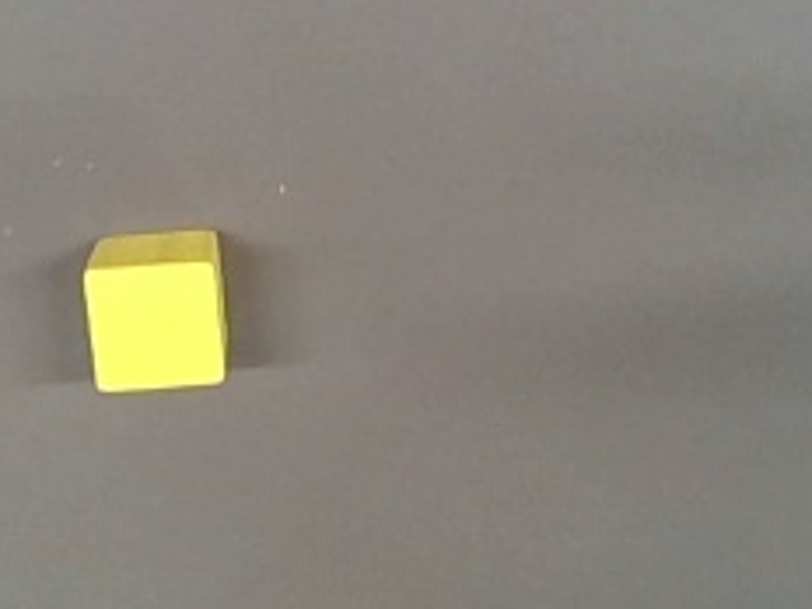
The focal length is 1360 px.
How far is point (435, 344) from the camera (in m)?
0.568
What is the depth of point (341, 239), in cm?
55.7
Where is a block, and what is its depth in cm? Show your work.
Position in the image: (155, 313)
Opposite edges: (87, 317), (226, 306)
Size in the image = sqrt((226 - 87)^2 + (317 - 306)^2) = 139 px
Real size: about 5.2 cm
Distance = focal length * real size / size in the image = 1360 * 5.2 / 139 = 50.9 cm
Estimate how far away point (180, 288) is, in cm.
50.5
